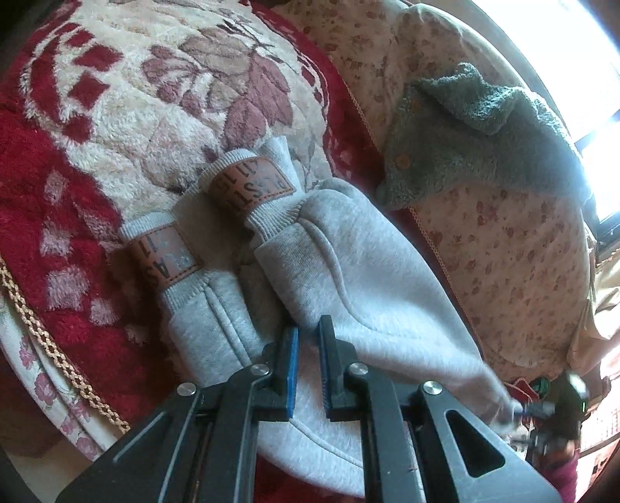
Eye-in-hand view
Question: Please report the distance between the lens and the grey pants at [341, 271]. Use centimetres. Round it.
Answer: It's 12 cm away.

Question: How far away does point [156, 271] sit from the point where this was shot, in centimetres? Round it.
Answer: Looks like 11 cm.

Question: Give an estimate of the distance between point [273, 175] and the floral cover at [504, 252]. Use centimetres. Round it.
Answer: Looks like 57 cm.

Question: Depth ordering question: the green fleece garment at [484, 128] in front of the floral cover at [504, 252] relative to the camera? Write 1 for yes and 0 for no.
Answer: 1

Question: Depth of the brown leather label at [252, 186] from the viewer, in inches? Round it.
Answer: It's 5 in away.

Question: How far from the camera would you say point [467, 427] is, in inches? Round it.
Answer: Depth: 2 in.

